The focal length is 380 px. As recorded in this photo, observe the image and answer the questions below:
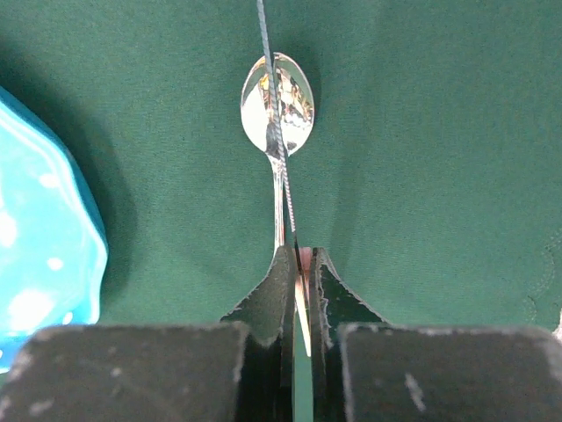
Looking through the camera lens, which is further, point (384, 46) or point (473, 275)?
point (473, 275)

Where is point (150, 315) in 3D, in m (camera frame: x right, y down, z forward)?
(-0.082, 0.066, 0.247)

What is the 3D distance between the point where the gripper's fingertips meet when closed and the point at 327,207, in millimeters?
67

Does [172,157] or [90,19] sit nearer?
[90,19]

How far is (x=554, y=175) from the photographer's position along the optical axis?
20.1cm

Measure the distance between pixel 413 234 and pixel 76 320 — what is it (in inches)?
7.94

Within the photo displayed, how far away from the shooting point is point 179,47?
0.17 metres

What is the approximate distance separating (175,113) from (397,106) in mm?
109

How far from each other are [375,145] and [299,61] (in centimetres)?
5.7

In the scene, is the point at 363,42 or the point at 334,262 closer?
the point at 363,42

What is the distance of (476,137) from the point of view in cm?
19.2

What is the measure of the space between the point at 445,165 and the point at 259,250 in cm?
11.5

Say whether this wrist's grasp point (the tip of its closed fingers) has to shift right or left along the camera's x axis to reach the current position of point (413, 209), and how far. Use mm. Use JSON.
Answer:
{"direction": "right", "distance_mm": 66}

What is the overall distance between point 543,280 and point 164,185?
24.0 centimetres

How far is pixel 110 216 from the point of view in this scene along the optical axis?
21.6 centimetres

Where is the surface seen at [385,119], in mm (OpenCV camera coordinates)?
(53, -46, 188)

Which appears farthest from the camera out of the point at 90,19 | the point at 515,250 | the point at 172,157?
the point at 515,250

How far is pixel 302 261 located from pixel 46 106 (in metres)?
0.15

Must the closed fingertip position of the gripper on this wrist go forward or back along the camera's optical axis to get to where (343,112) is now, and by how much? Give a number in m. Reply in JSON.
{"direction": "forward", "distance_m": 0.038}

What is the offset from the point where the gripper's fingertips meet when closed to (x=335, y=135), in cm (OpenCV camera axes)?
(1.9, -5.6, 4.4)

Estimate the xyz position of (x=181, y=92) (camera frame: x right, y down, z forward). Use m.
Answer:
(-0.047, -0.056, 0.184)

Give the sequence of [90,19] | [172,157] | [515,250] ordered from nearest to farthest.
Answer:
1. [90,19]
2. [172,157]
3. [515,250]

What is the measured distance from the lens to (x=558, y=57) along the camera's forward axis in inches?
6.82

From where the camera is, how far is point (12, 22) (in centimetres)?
17.2

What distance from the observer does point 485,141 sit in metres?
0.19

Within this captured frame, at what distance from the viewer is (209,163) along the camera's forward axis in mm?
200

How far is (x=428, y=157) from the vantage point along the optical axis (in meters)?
0.20
